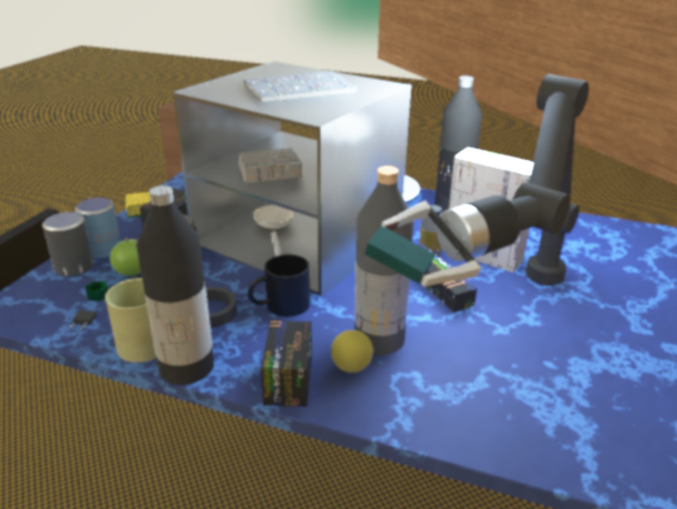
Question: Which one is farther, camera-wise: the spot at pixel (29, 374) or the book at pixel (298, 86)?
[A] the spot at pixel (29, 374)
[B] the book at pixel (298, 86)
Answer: [A]

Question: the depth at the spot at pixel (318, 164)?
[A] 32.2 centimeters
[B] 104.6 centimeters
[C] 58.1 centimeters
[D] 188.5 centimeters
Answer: [B]

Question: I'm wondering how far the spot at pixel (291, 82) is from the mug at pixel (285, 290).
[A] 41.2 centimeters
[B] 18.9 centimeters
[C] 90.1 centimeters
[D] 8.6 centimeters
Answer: [A]

